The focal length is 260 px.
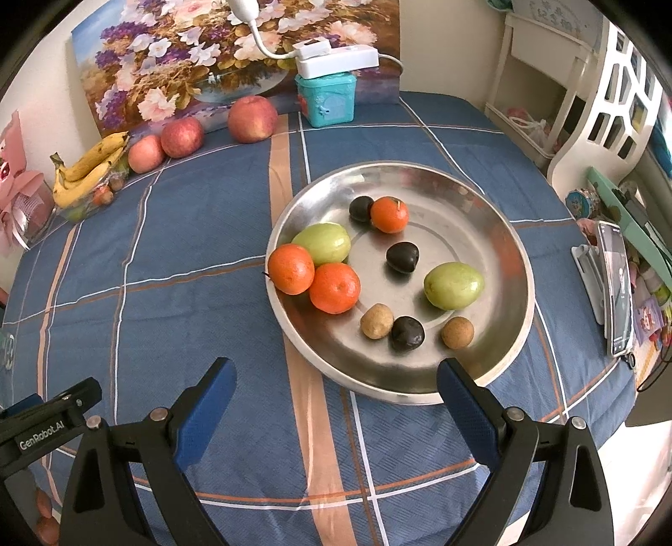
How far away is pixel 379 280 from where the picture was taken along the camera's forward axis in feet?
0.728

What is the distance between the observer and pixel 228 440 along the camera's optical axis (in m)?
0.163

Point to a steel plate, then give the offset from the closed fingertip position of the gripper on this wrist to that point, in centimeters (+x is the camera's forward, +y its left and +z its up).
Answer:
(492, 213), offset (8.8, -15.8, 11.2)

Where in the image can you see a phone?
(615, 281)

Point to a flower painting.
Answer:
(201, 58)

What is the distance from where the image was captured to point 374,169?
0.810 feet

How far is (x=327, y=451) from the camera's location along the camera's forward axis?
0.160 meters

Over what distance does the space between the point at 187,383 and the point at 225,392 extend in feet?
0.420

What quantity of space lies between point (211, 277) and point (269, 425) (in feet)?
0.475

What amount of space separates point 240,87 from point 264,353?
1.381 ft

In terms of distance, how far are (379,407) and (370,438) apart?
0.025 metres

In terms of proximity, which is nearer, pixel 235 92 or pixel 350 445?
pixel 350 445

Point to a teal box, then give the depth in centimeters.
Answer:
[325, 98], 29.6 centimeters

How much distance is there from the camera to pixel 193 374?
18.7cm

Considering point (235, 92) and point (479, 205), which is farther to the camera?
point (235, 92)

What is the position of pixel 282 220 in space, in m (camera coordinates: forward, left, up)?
(0.216, 0.045, 0.059)

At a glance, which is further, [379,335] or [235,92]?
[235,92]

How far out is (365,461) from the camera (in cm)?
15.5

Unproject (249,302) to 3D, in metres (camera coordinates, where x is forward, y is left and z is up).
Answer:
(0.215, 0.074, -0.012)

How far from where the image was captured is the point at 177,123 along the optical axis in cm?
29.3

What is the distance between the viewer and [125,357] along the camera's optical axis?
7.58 inches
